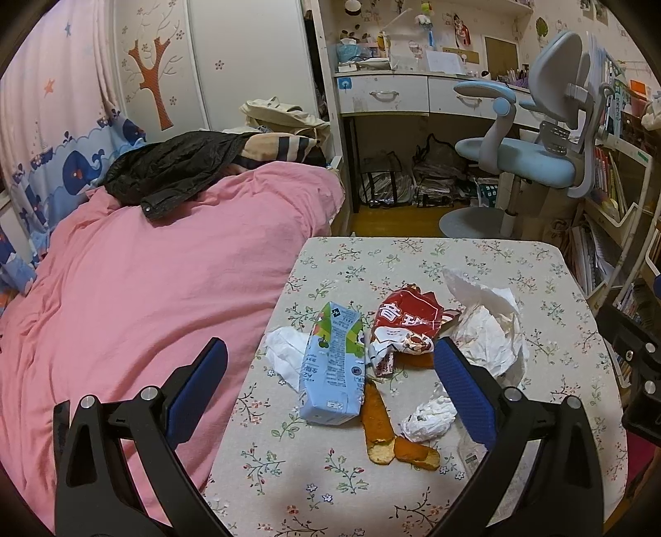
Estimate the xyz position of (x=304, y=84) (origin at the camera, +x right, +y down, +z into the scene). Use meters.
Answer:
(-0.108, -0.819, 0.913)

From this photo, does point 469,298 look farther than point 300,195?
No

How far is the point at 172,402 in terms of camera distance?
63 mm

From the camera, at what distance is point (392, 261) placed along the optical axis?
40.6 cm

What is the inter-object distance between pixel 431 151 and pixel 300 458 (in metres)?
1.67

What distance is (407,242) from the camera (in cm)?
43.8

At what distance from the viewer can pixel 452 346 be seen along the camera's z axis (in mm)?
97

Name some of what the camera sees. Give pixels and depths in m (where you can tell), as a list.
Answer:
- floral-clothed table (413, 496)
- pink bed (145, 289): 0.313 m

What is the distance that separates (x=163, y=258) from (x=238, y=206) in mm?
229

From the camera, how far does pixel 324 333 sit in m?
0.26

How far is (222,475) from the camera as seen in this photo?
0.574ft

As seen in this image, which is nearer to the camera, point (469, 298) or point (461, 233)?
point (469, 298)

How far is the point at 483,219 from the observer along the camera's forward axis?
926mm

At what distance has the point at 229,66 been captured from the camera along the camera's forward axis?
2.852 feet

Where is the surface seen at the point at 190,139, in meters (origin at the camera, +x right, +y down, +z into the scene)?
(-0.530, -0.492, 0.781)

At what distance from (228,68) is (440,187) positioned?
1.35 meters

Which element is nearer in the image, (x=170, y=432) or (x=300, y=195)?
(x=170, y=432)

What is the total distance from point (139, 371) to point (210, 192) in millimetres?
478
